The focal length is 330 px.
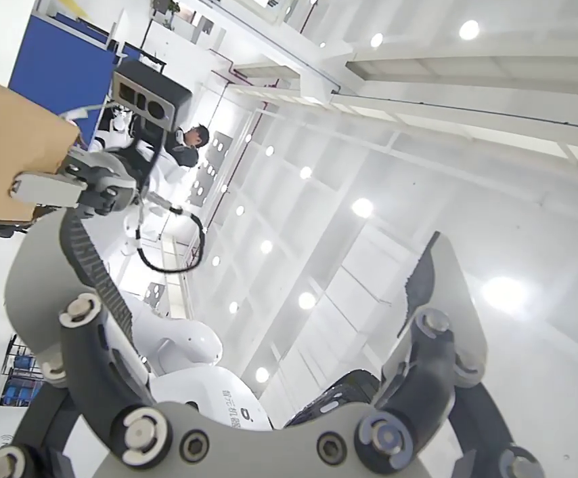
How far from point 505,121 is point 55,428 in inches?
186.54

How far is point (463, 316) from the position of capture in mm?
93

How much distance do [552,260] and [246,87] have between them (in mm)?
7351

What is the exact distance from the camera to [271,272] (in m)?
6.993

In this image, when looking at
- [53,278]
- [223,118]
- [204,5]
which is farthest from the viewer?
[223,118]

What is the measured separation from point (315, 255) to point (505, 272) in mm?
2993

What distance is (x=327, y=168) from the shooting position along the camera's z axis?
6432 mm

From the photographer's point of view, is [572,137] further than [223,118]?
No

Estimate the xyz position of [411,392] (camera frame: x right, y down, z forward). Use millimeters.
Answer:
(25, 32, 70)

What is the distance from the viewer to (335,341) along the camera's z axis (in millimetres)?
5121

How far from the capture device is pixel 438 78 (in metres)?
5.023

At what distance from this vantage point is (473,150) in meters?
4.283

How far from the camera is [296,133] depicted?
7.626 m

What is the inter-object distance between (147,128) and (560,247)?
152.60 inches

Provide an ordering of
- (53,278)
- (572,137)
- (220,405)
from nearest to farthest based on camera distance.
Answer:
(53,278) < (220,405) < (572,137)

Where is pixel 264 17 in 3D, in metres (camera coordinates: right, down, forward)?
(-0.468, -4.337, 6.040)

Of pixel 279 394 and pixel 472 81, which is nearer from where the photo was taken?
pixel 472 81

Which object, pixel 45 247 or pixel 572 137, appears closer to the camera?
pixel 45 247

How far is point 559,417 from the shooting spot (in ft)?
8.752

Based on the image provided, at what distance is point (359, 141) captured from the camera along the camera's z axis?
19.362ft

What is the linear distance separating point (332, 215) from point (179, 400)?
211.85 inches

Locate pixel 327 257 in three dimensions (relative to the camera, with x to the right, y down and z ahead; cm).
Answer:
(69.8, 34.0, 597.6)

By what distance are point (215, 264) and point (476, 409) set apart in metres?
8.825
